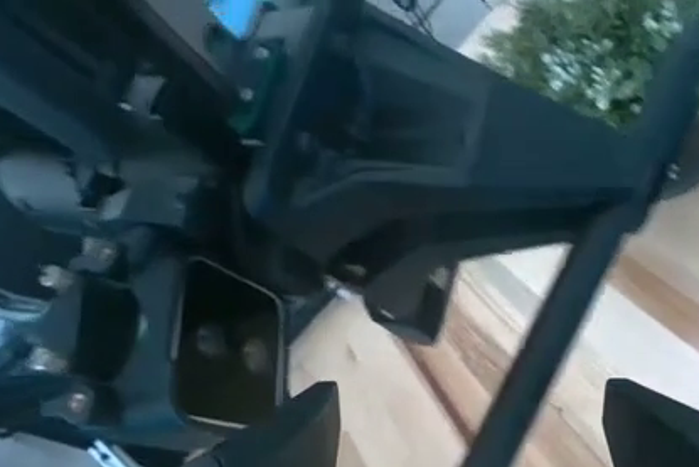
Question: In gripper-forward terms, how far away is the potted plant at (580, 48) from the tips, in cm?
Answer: About 23.8 cm, forward only.

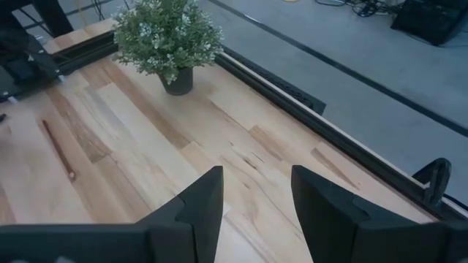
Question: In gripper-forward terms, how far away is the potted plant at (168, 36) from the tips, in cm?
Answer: About 33.1 cm, forward only.

